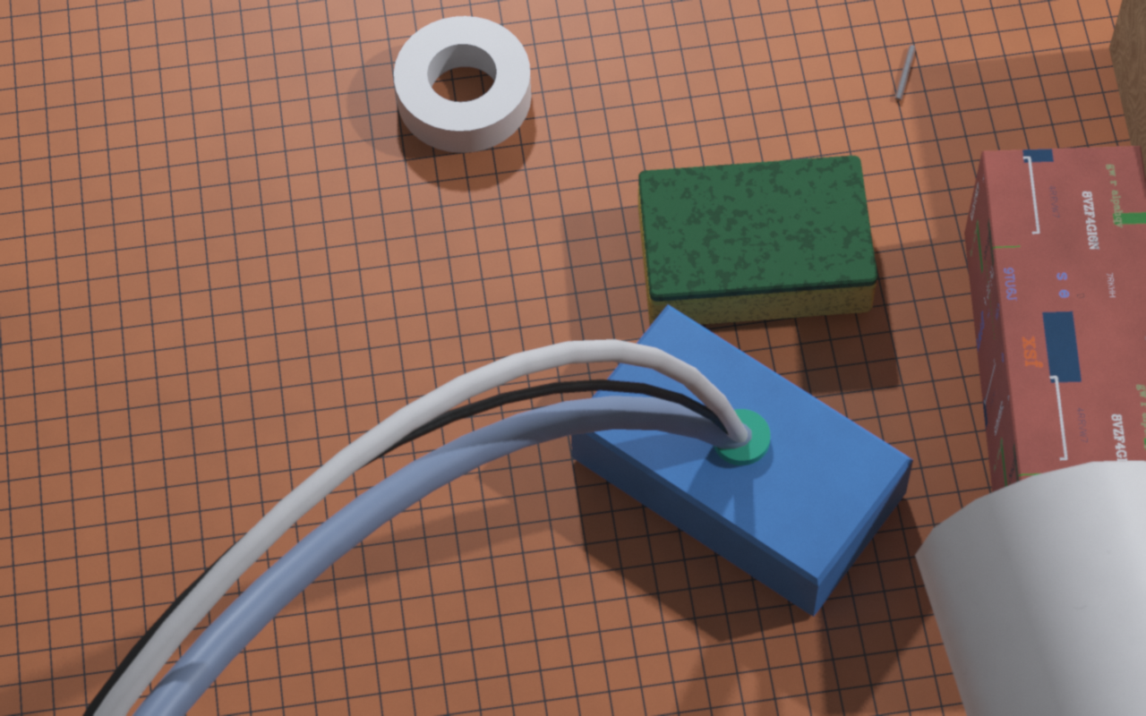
In this picture, how far from the camera is the box at pixel column 1059, row 307, in centimeters? No need to be exact. Digits only.
115
Tell me the distance from the viewpoint to the surface at column 1081, row 433. I need it in centimeters. No need to be exact. Digits only.
112
How far does the sponge at pixel column 757, row 240 lie from the point of view of this shot, in centimeters? No need to be exact. Digits only.
121
Need depth of the surface at column 458, row 627 from the camera. I need it in centimeters. No need to be exact. Digits only.
116
